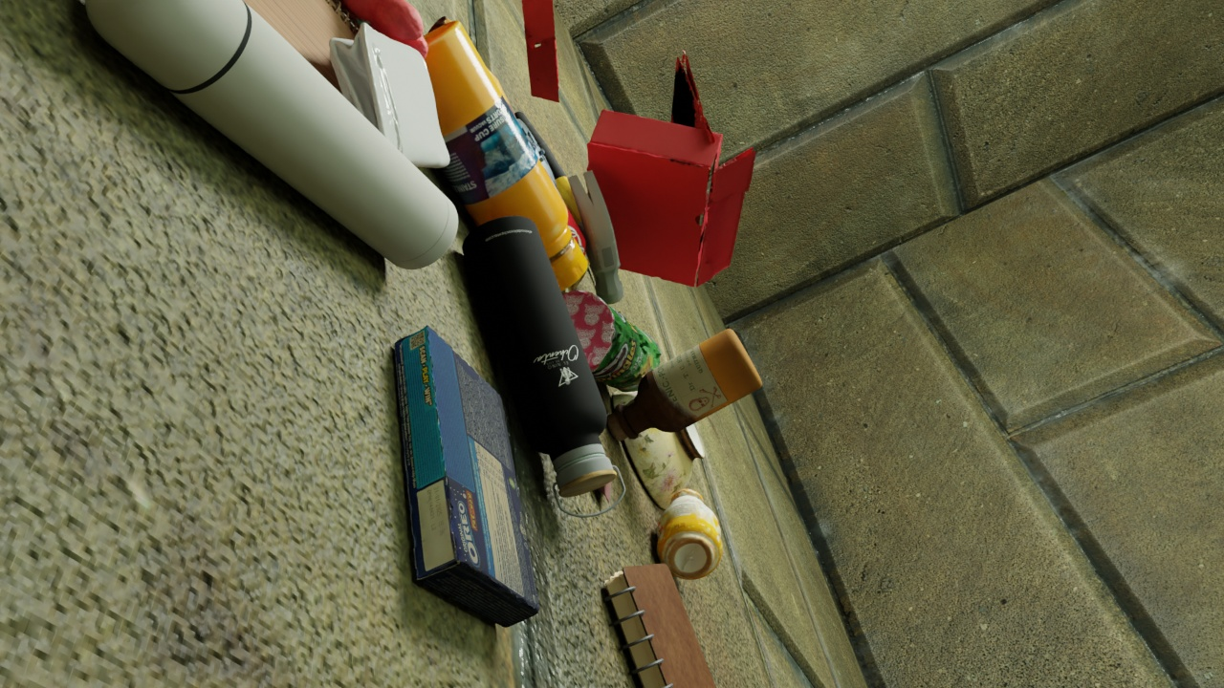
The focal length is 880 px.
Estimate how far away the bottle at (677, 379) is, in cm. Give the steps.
Opposite edges: (609, 430), (749, 355)
True size parallel to the image plane ≈ 15.9 cm
Size in pixels = √((749 − 609)² + (430 − 355)²) = 159 px
Depth = focal length × true size ÷ size in pixels = 880 × 15.9 ÷ 159 = 88.0 cm
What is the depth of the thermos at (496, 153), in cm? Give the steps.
Opposite edges: (426, 34), (579, 281)
True size parallel to the image plane ≈ 24.4 cm
Size in pixels = √((579 − 426)² + (281 − 34)²) = 291 px
Depth = focal length × true size ÷ size in pixels = 880 × 24.4 ÷ 291 = 73.8 cm
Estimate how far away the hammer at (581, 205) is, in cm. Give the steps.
Opposite edges: (524, 113), (610, 303)
True size parallel to the image plane ≈ 23.4 cm
Size in pixels = √((610 − 524)² + (303 − 113)²) = 209 px
Depth = focal length × true size ÷ size in pixels = 880 × 23.4 ÷ 209 = 98.5 cm
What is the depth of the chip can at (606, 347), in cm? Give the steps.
Opposite edges: (563, 294), (653, 368)
True size parallel to the image plane ≈ 11.5 cm
Size in pixels = √((653 − 563)² + (368 − 294)²) = 117 px
Depth = focal length × true size ÷ size in pixels = 880 × 11.5 ÷ 117 = 86.5 cm
